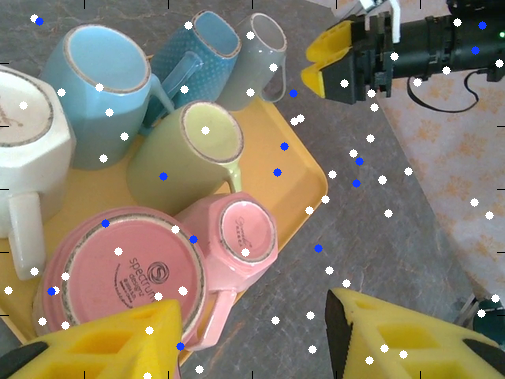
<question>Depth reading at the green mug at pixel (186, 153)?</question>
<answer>23.2 cm</answer>
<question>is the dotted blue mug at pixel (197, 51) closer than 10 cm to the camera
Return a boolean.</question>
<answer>false</answer>
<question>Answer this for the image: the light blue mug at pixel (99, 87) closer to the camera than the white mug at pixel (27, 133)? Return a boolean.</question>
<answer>false</answer>
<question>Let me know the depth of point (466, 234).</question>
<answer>68.8 cm</answer>
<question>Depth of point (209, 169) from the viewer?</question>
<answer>24.1 cm</answer>
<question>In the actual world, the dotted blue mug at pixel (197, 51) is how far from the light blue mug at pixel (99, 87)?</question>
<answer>10.9 cm</answer>
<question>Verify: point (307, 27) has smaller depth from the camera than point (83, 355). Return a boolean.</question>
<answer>false</answer>
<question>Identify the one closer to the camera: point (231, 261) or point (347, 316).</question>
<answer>point (347, 316)</answer>
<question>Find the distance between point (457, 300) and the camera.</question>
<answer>57.6 cm</answer>
